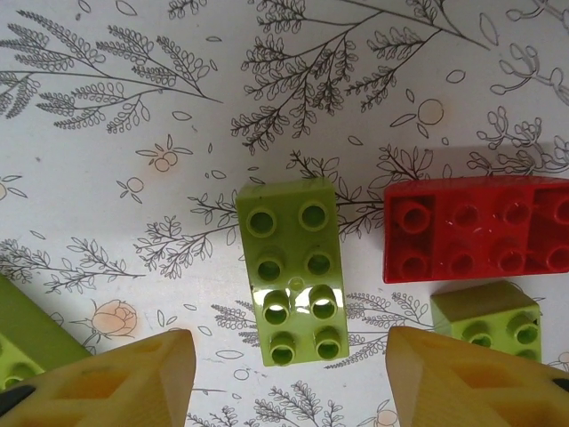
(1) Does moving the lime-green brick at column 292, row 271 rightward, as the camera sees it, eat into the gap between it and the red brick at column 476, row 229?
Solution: yes
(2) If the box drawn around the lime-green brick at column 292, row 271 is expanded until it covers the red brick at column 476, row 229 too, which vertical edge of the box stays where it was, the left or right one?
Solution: left
